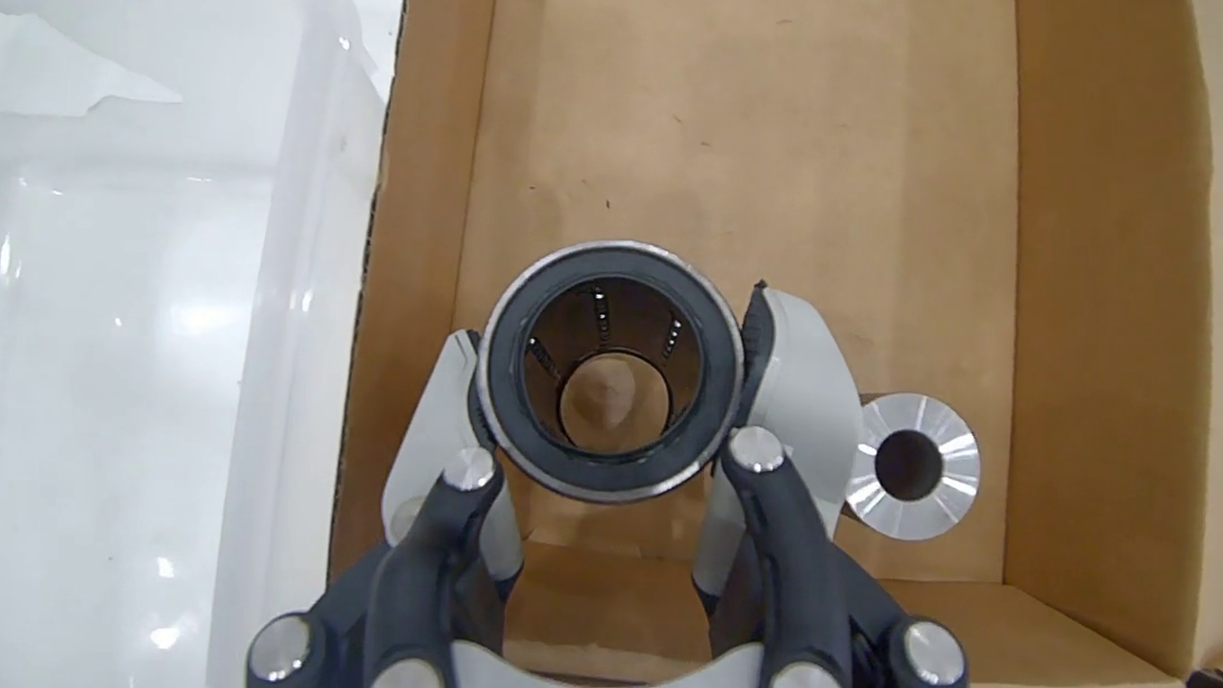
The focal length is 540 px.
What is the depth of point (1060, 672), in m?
0.122
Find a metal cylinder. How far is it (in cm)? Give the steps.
Location: (916, 459)
Edges: (903, 538), (929, 397)
Size in pixels = √((929 − 903)² + (538 − 397)²) = 143 px
Real size ≈ 3.7 cm
Depth = focal length × real size / size in pixels = 540 × 3.7 / 143 = 14.0 cm
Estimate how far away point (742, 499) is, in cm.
8.5
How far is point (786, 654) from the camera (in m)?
0.061
